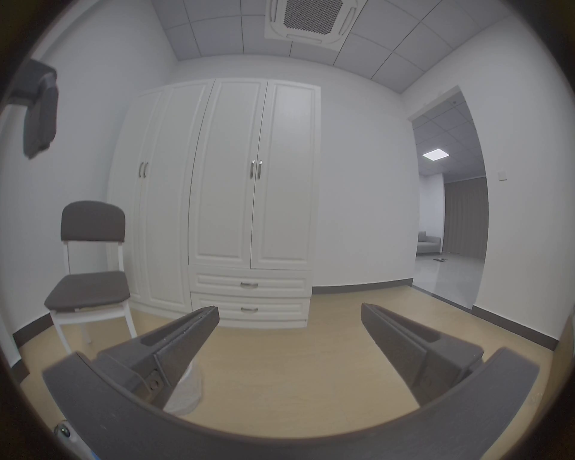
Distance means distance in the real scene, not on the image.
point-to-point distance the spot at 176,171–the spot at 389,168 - 2.123 meters.
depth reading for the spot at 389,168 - 1.594 meters.
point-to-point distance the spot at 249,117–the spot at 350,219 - 1.297 meters.
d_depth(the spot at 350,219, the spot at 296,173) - 0.637 meters.
